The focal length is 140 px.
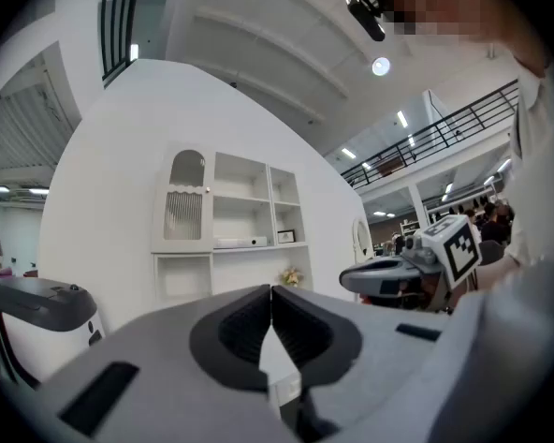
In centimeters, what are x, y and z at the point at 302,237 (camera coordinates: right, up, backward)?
(20.1, -12.5, -109.5)

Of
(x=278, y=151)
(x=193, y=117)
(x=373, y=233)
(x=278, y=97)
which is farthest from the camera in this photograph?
(x=373, y=233)

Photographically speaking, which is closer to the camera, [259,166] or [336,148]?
[259,166]

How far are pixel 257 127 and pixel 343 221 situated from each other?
1.697 meters

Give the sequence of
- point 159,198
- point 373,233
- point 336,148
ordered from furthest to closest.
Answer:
point 373,233 > point 336,148 > point 159,198

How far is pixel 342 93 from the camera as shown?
3.719 metres

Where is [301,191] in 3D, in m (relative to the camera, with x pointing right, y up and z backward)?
(0.281, 0.338, -1.558)

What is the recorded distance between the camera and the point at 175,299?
2.247 feet

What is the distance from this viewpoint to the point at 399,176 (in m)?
3.325

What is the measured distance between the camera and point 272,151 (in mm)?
1469

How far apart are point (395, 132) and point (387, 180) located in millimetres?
2551

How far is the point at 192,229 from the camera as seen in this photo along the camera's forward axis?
2.084 feet

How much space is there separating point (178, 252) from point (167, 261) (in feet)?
0.889

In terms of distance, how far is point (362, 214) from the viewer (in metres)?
2.504

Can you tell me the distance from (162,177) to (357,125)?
590.9 centimetres

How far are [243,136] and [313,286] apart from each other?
1.527 m

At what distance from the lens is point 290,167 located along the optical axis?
5.144 ft

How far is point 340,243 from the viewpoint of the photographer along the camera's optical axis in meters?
1.734

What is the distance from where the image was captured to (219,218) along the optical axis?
972mm

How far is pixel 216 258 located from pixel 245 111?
65.29 inches

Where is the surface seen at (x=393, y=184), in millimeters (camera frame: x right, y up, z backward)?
(3535, 1103, -3506)

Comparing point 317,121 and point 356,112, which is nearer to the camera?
point 356,112

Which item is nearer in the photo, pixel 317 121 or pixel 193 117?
pixel 193 117
